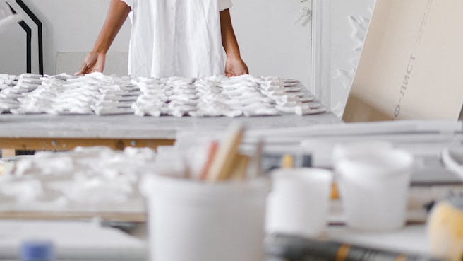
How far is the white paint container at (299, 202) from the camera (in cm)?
119.4
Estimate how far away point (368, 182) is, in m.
1.23
